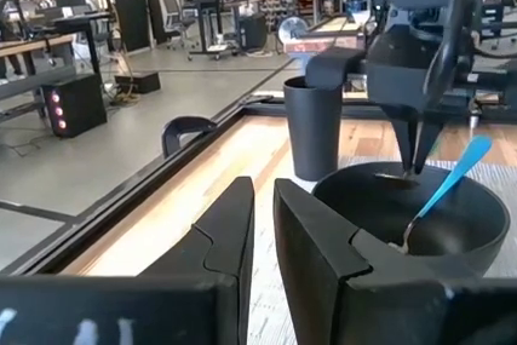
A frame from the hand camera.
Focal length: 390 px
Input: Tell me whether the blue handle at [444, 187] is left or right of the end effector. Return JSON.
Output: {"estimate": "right"}
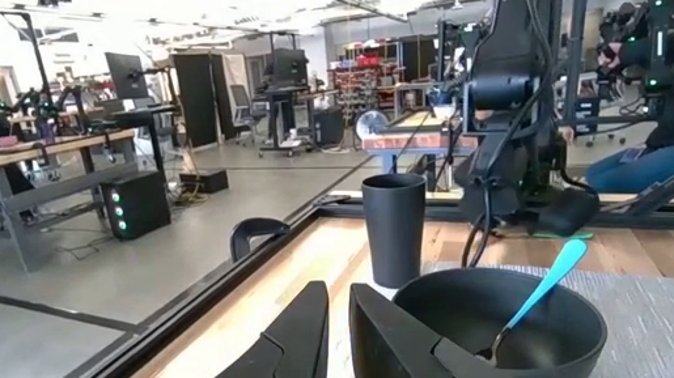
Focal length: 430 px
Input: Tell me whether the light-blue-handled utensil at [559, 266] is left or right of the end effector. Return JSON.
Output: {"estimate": "right"}
